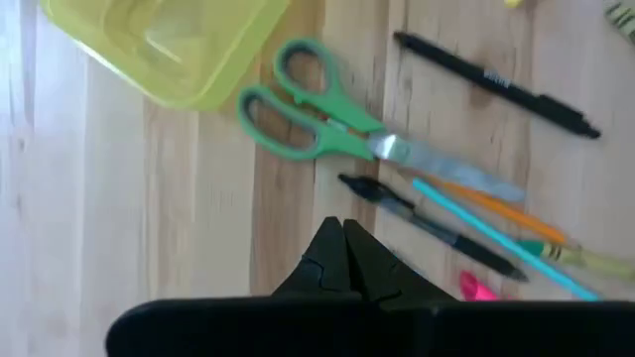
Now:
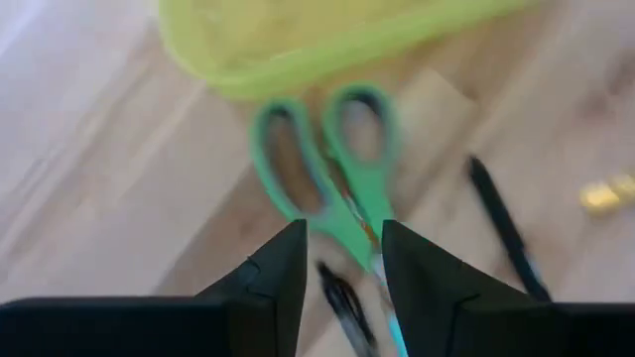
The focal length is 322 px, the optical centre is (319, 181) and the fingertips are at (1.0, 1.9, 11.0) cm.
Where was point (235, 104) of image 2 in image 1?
[220, 111]
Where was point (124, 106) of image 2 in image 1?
[163, 147]
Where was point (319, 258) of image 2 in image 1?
[336, 173]
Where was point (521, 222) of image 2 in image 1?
[468, 54]
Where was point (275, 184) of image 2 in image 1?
[281, 146]
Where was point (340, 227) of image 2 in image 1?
[335, 142]
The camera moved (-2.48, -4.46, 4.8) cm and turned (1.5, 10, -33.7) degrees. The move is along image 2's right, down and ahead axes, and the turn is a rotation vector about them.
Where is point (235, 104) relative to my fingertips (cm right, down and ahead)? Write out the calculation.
In image 1: (220, 111)
Lens distortion: small
Corrected for the turn = (220, 111) rotated by (-1.5, -10, 33.7) degrees = (217, 54)
Shift in y = 54 - 104 = -50 px
Pixels from centre = 54 - 181 = -127 px
Depth = (focal length · move down - pixels from centre · move ahead) / shift = (322 · (-4.46) - (-127) · 4.8) / (-50) = (-1436.12 - (-609.6)) / (-50) = -826.52 / (-50) = 16.5 cm
Right of the camera = (x - centre x) · depth / focal length = (235 - 319) · 16.5 / 322 = -4.3 cm
Down from the camera = (y - centre y) · depth / focal length = (104 - 181) · 16.5 / 322 = -3.9 cm
From the fingertips = (right, down, depth) - fingertips = (-4.3, -3.9, 16.5) - (1.0, 1.9, 11.0) = (-5.3, -5.8, 5.5) cm
Between the fingers? no
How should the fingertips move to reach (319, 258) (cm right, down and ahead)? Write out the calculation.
In image 1: (336, 173)
Lens distortion: small
Corrected for the turn = (336, 173) rotated by (-1.5, -10, 33.7) degrees = (282, 176)
Shift in y = 176 - 258 = -82 px
Pixels from centre = 176 - 181 = -5 px
Depth = (focal length · move down - pixels from centre · move ahead) / shift = (322 · (-4.46) - (-5) · 4.8) / (-82) = (-1436.12 - (-24)) / (-82) = -1412.12 / (-82) = 17.2 cm
Right of the camera = (x - centre x) · depth / focal length = (319 - 319) · 17.2 / 322 = 0.0 cm
Down from the camera = (y - centre y) · depth / focal length = (258 - 181) · 17.2 / 322 = 4.1 cm
From the fingertips = (right, down, depth) - fingertips = (0.0, 4.1, 17.2) - (1.0, 1.9, 11.0) = (-1.0, 2.2, 6.2) cm
Between the fingers? no
